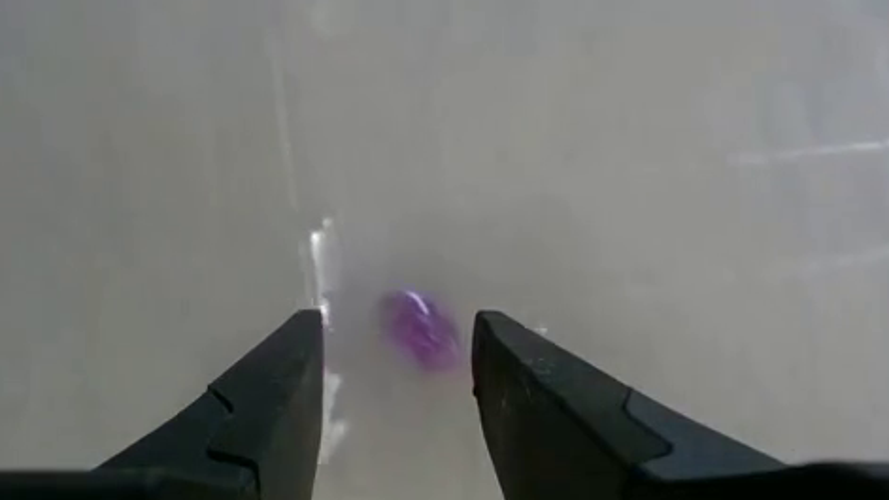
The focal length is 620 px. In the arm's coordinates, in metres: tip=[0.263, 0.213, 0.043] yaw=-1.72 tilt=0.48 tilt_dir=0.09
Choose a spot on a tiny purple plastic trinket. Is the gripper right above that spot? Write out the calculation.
Tiny purple plastic trinket: at (419, 323)
Going straight down, the gripper lands at: (420, 337)
Gap right in the image: about 0.001 m
Gap up in the image: about 0.003 m
Image right, in the arm's axes = (cos(yaw), sin(yaw)) = (cos(-1.72), sin(-1.72)) = (-0.149, -0.989)
Image up, in the arm's axes = (-sin(yaw), cos(yaw)) = (0.989, -0.149)
Move = gap right * image right + gap up * image up = 0.001 * (-0.149, -0.989) + 0.003 * (0.989, -0.149) = (0.003, -0.001) m
New position = tip + move = (0.263, 0.213) + (0.003, -0.001) = (0.266, 0.212) m
Distance to move = sqrt(0.003^2 + (-0.001)^2) = 0.003 m
Lined up (within 0.02 m)? 0.003 < 0.02, so yes
